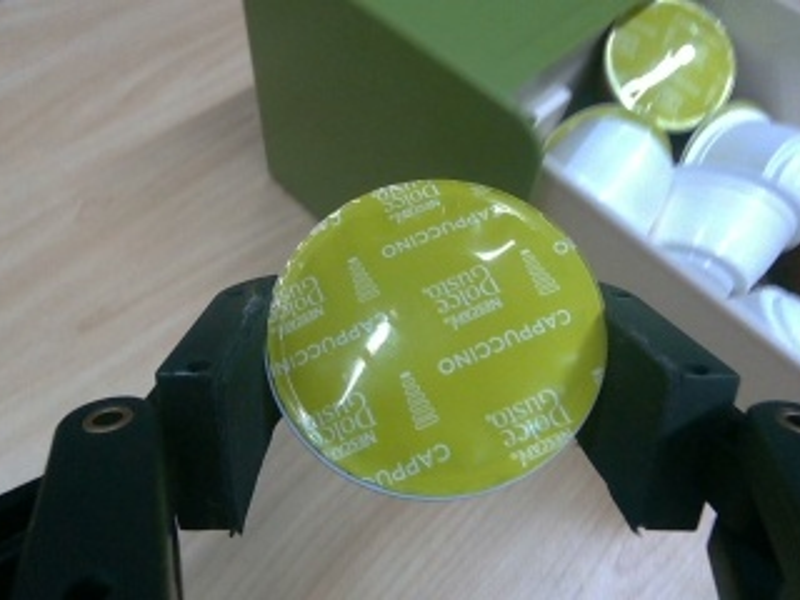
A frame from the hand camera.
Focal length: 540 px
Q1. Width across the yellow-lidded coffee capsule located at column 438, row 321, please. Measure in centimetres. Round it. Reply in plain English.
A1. The yellow-lidded coffee capsule located at column 438, row 321 is approximately 5 centimetres in width.

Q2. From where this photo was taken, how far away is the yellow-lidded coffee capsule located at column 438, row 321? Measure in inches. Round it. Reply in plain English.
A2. Measured from the camera, the yellow-lidded coffee capsule located at column 438, row 321 is 3 inches away.

